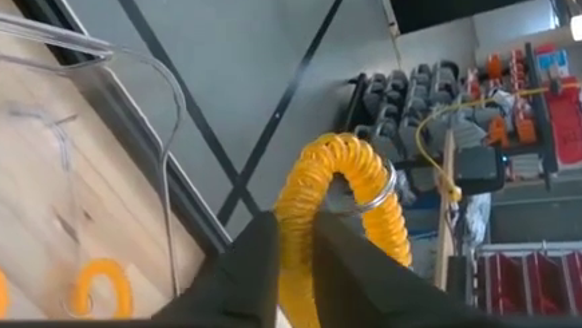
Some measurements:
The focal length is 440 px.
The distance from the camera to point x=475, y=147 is 2.45 metres.
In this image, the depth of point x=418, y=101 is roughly 2.87 metres.
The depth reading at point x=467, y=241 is 2.15 metres.
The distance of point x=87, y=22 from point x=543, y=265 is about 4.49 metres.
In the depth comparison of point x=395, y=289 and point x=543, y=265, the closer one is point x=395, y=289.
